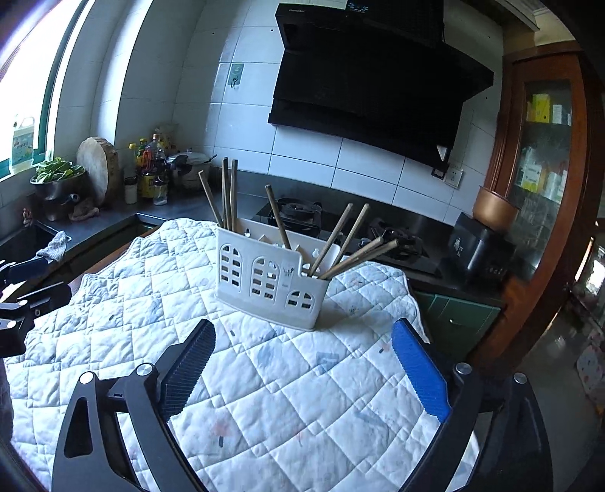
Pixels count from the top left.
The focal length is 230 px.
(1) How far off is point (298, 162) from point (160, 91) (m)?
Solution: That's roughly 0.870 metres.
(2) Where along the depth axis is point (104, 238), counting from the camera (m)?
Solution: 0.571 metres from the camera.
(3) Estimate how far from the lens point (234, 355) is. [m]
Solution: 0.306 metres, roughly.
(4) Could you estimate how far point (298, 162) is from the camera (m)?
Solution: 1.085 metres, roughly.
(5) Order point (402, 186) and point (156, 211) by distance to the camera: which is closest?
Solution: Point (156, 211) is nearer the lens.
